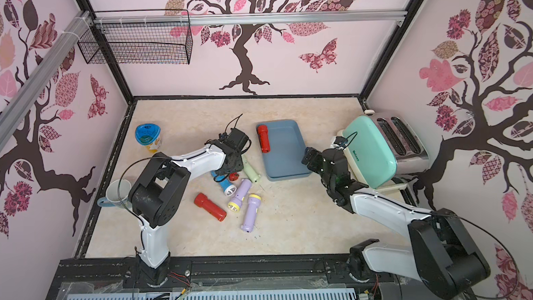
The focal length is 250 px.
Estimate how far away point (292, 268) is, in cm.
77.0
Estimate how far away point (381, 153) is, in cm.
81.6
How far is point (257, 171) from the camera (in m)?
0.97
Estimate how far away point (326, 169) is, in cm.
71.2
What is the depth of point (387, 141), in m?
0.83
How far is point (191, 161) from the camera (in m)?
0.57
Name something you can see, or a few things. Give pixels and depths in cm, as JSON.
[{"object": "purple flashlight", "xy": [255, 200], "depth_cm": 86.4}, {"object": "blue lidded cup", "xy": [148, 135], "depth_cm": 95.7}, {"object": "white slotted cable duct", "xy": [339, 294], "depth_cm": 72.0}]
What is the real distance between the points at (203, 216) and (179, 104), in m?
0.57
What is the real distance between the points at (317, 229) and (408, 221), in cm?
41.4
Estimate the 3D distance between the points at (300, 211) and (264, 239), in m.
0.16
